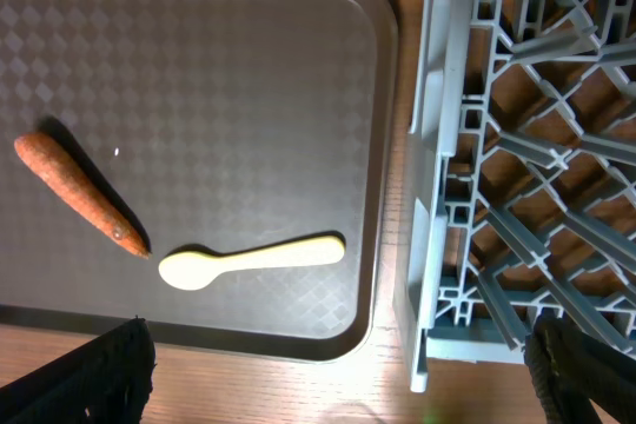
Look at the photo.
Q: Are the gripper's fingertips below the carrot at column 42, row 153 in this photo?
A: Yes.
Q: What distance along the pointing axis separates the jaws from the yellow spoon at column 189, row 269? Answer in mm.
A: That'd be 198 mm.
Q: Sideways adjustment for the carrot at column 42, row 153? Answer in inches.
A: Roughly 8.6 in left.
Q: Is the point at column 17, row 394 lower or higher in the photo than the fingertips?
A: In the photo, the point at column 17, row 394 appears lower than the fingertips.
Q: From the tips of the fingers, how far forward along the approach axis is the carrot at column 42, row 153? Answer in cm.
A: Approximately 20.1 cm.
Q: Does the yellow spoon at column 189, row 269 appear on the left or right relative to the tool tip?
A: left
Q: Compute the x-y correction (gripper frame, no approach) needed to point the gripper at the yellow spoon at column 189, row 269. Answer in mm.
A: Go 122 mm left and 106 mm down.
